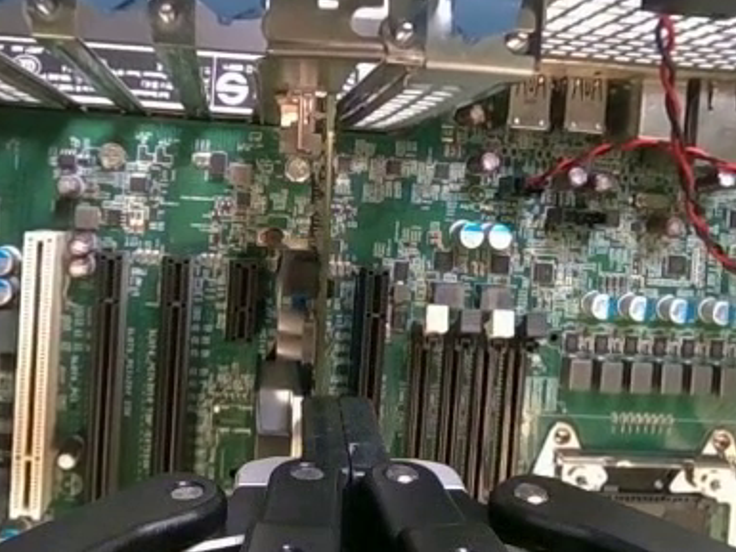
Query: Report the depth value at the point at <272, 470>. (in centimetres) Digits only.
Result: 12.2
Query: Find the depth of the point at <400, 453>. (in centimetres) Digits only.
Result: 25.0
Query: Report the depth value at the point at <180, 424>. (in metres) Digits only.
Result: 0.233
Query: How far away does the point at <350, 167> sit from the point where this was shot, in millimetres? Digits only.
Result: 241
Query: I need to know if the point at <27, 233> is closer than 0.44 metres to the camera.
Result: yes
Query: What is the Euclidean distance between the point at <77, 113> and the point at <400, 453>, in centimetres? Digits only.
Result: 15.0
